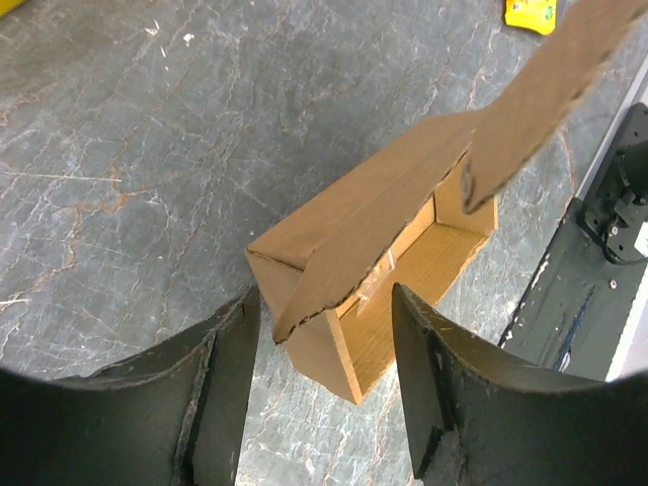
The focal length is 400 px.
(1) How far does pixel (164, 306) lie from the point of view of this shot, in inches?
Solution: 10.1 in
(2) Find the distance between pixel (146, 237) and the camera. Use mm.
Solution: 260 mm
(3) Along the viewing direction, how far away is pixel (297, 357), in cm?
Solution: 24.4 cm
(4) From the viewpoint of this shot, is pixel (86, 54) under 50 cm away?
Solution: yes
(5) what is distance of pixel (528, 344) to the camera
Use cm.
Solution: 35.0 cm
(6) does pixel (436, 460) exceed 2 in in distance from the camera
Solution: yes
